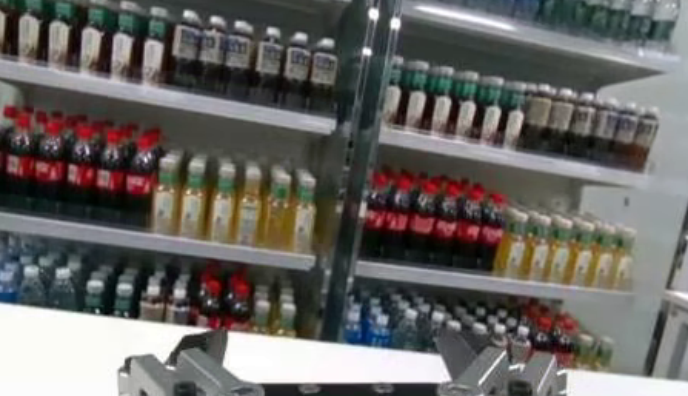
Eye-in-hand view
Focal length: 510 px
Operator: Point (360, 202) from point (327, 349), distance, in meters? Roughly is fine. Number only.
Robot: 0.67
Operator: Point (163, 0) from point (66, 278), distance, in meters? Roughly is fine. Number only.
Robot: 0.83
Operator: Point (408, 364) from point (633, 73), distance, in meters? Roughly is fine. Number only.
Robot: 1.44
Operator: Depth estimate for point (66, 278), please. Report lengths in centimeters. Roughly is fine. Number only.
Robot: 121
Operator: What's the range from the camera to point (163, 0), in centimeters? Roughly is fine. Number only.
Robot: 145
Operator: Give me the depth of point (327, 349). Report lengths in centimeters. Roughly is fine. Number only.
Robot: 61
